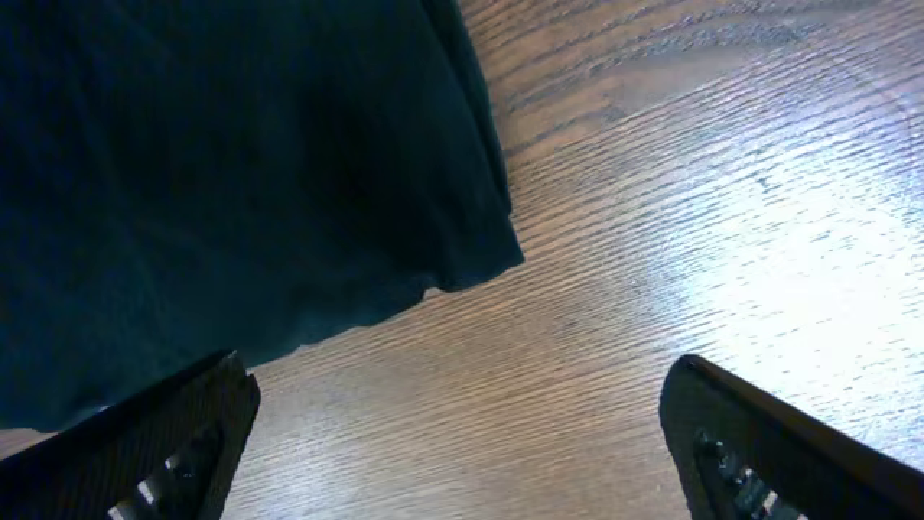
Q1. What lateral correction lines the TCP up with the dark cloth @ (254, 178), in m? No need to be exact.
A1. Left: 0.06 m.

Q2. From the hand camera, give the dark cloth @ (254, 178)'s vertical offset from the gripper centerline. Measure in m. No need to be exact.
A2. Up: 0.04 m.

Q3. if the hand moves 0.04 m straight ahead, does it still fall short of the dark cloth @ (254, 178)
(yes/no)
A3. Yes.

